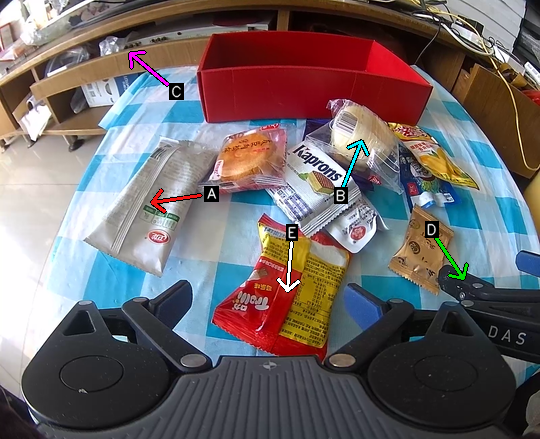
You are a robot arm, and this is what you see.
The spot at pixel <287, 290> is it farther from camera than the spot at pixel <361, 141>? no
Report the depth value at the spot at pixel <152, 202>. 18.6 centimetres
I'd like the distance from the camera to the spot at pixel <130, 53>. 35.3 centimetres
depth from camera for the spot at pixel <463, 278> 11.7 centimetres
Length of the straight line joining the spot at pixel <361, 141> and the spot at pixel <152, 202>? 17.3 centimetres
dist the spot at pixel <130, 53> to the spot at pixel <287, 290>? 51.9 centimetres
